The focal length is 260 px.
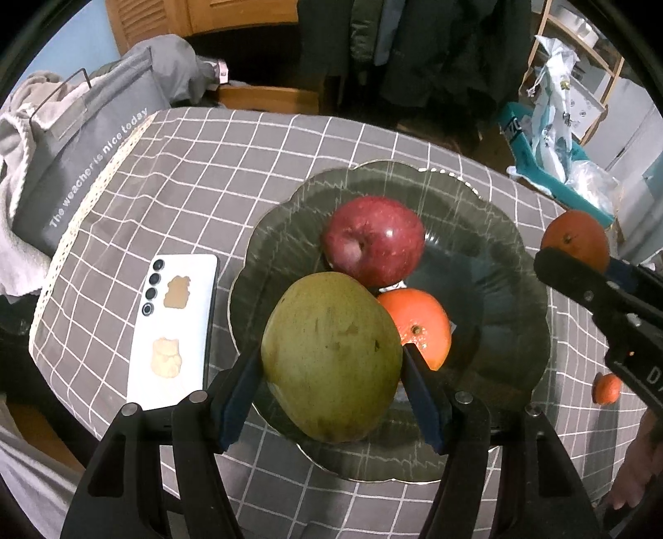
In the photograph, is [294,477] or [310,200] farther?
[310,200]

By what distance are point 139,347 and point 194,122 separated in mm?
280

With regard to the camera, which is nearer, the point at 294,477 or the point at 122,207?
the point at 294,477

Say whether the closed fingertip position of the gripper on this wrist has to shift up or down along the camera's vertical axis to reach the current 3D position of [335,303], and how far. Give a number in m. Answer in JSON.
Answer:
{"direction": "up", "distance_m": 0.026}

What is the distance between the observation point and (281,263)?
8.10 inches

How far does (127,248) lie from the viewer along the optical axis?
20.3 centimetres

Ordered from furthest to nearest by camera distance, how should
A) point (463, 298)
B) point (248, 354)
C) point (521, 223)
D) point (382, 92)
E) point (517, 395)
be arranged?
point (382, 92)
point (521, 223)
point (463, 298)
point (517, 395)
point (248, 354)

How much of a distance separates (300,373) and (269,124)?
0.278 m

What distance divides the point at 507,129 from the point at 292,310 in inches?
23.20

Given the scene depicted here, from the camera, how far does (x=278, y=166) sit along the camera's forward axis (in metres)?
0.247

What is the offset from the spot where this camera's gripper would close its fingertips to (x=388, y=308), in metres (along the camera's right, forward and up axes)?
(0.036, 0.024, 0.017)

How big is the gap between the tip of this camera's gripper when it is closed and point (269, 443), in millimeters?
95

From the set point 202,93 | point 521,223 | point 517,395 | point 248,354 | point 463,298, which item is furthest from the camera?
point 202,93

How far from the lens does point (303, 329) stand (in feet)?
0.297

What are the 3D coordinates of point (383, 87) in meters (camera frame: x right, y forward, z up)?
(0.101, 0.367, 0.357)

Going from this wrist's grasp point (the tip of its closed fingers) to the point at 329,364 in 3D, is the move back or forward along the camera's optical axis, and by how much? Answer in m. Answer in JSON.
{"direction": "back", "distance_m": 0.047}

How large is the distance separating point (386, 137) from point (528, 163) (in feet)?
1.061

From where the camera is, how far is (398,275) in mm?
168

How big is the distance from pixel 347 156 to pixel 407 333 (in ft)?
0.631

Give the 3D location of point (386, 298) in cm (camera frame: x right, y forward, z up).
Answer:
(3.6, 16.0, -1.2)

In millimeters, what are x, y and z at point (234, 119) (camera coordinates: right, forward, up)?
(-117, 252, 197)

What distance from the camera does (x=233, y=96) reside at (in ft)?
1.894

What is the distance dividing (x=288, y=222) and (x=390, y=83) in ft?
1.202

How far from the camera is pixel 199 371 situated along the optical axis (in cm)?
16.4

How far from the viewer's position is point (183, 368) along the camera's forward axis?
16.3 cm

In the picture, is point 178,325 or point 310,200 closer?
point 178,325

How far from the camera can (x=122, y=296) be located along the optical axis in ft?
0.619
